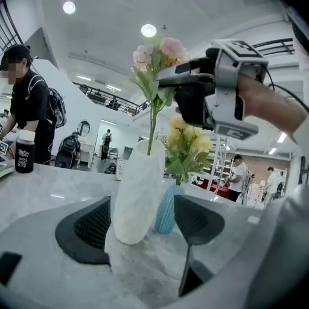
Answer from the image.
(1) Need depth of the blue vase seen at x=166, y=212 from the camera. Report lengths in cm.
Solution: Maybe 17.9 centimetres.
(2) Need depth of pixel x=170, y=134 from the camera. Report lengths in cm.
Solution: Maybe 22.8 centimetres.
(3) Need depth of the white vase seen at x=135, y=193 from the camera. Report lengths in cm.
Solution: Maybe 12.6 centimetres.
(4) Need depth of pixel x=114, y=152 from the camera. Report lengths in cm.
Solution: Maybe 493.7 centimetres.
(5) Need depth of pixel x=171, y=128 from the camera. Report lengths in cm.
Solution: Maybe 22.4 centimetres.
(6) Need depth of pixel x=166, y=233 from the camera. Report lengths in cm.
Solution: Maybe 18.4 centimetres.
